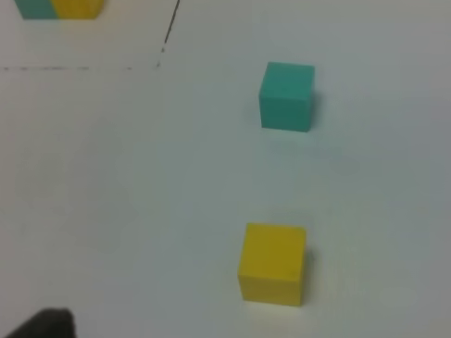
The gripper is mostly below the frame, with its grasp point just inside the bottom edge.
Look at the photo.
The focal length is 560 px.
Operator: Give me the range from the camera to the loose matte yellow cube at 272,262. Give it in centimetres.
Robot: around 32.0 centimeters
Operator: Current distance from fingertips to the loose matte teal-green cube at 286,96? Give it in centimetres.
Robot: around 30.3 centimeters
Operator: Please report the left/right offset of the loose matte yellow cube at 272,262 from the gripper. Give it in centimetres.
Robot: right by 0.9 centimeters
